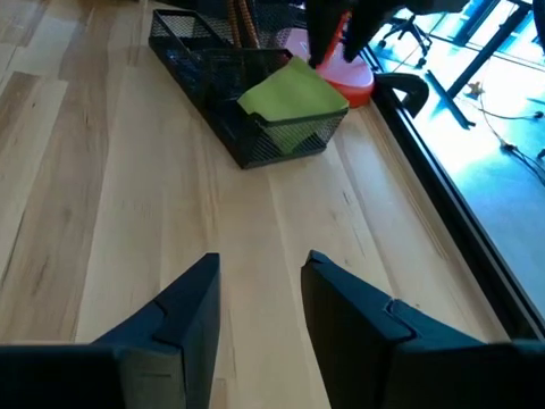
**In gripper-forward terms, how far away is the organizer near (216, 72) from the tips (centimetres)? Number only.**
27.9

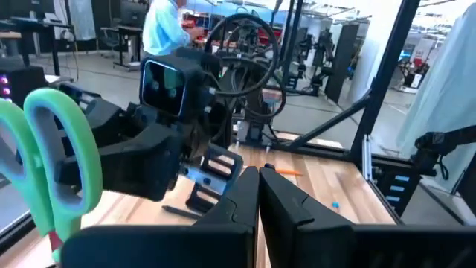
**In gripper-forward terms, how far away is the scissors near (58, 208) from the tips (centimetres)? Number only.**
2.1

